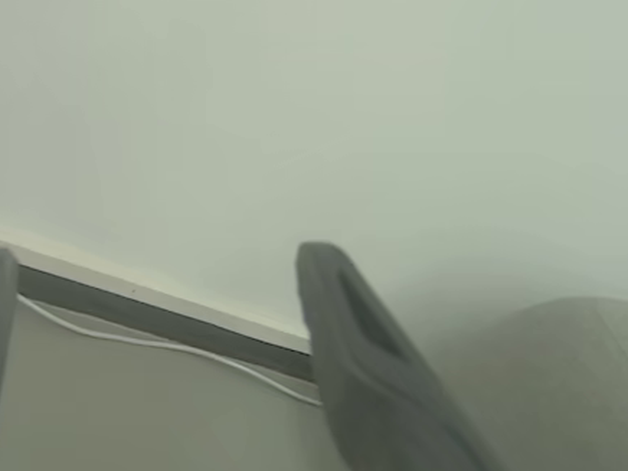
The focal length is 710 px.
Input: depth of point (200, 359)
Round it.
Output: I'd say 0.84 metres.
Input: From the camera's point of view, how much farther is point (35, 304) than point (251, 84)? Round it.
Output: Depth difference is 0.10 metres.
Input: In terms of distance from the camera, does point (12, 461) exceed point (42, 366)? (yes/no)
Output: no
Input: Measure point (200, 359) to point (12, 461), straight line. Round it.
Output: About 0.28 metres.
